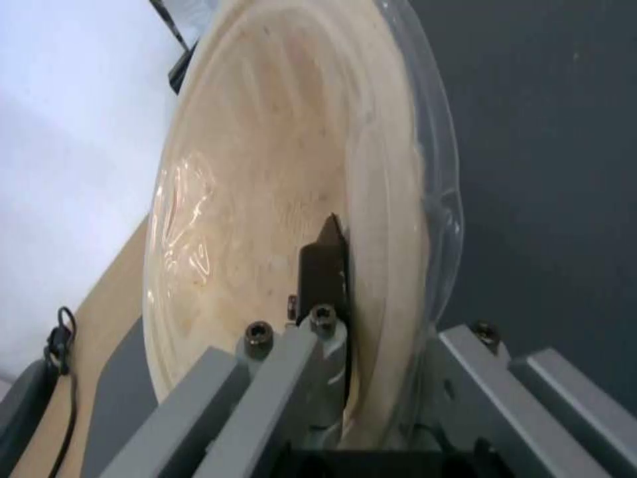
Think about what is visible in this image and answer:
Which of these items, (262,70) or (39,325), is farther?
(39,325)

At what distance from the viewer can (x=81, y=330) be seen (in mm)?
481

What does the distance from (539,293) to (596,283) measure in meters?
0.02

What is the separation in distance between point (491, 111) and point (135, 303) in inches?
15.72

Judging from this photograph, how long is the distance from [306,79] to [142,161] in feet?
1.69

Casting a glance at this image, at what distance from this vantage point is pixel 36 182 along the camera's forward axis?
0.51 meters

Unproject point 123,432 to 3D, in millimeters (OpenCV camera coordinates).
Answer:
(-155, 117, 256)

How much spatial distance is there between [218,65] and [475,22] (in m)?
0.18

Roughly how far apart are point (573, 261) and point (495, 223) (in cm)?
3.3

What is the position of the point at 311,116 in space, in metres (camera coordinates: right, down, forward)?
(-0.003, -0.042, 0.147)

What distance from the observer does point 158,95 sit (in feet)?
1.77

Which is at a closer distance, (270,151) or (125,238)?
(270,151)

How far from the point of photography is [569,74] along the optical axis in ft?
0.52

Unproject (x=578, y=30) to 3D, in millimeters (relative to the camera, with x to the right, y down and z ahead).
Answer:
(138, -82, 168)

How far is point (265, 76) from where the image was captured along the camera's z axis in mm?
151

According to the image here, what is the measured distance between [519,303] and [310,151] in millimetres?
100

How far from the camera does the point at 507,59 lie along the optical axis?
19.0 cm

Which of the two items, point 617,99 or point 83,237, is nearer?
point 617,99

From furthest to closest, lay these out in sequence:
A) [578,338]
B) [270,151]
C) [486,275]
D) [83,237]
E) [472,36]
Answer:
[83,237] → [472,36] → [270,151] → [486,275] → [578,338]

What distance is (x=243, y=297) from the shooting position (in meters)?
0.17

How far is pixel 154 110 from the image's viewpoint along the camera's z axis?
542 millimetres

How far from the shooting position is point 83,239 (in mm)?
554

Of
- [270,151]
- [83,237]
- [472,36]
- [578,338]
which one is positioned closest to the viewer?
[578,338]
